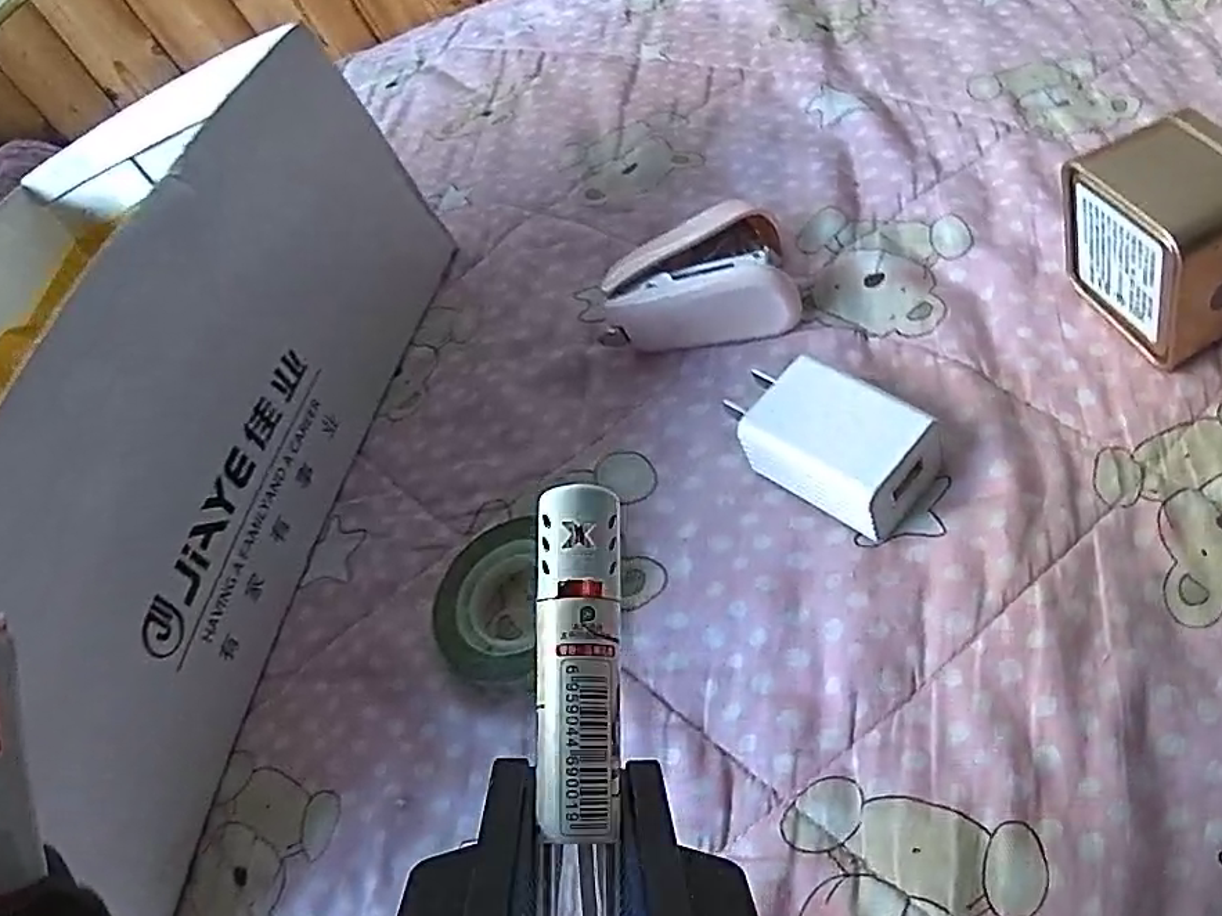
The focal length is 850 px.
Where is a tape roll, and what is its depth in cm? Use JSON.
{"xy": [490, 617], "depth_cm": 22.5}
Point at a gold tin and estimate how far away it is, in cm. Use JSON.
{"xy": [1175, 237], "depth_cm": 15.0}
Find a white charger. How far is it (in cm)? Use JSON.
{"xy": [843, 444], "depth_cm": 19.1}
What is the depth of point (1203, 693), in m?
0.143
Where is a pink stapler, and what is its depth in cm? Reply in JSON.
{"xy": [705, 285], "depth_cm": 23.6}
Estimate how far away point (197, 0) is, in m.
0.516
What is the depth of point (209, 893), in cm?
22.4
